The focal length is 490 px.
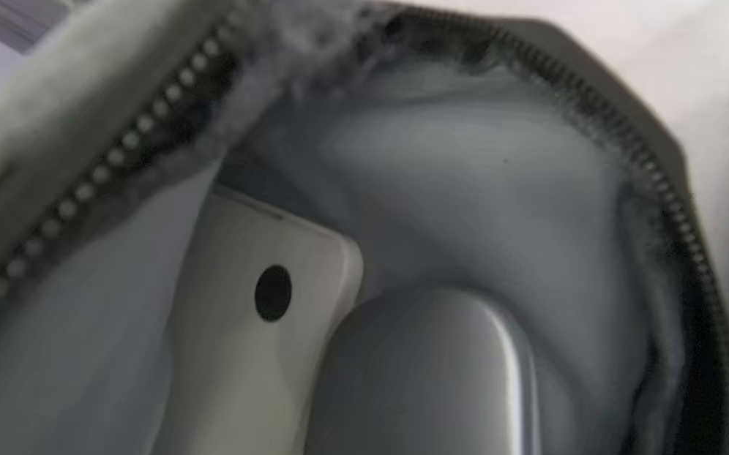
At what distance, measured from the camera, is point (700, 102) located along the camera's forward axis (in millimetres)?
110

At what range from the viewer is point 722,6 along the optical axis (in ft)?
0.366

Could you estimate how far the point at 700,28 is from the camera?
0.373ft

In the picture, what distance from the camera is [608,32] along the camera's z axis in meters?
0.127

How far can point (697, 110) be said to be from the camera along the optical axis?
4.32 inches

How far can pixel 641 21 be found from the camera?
4.82 inches

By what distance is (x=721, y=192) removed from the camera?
104 mm

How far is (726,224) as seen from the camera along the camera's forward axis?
102mm
